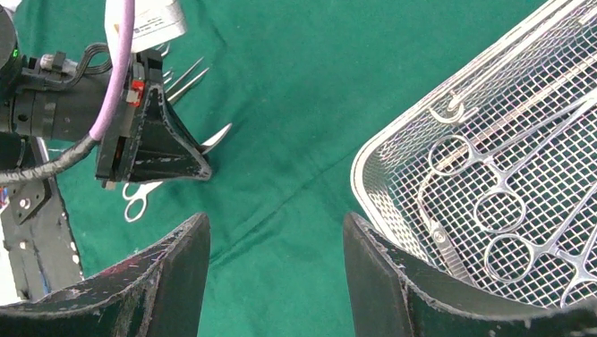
The camera sees pixel (410, 83) at a depth of 12.0 inches.
From the lens, pixel (268, 154) is about 13.8 inches away.
How much farther pixel (226, 45) is than pixel (513, 200) from the camera: 5.7 inches.
Pixel (51, 231) is at a depth of 18.4 inches.
Relative to the camera, pixel (361, 81) sits at a depth of 12.8 inches.
The camera sees pixel (101, 160) at a depth of 11.2 inches.
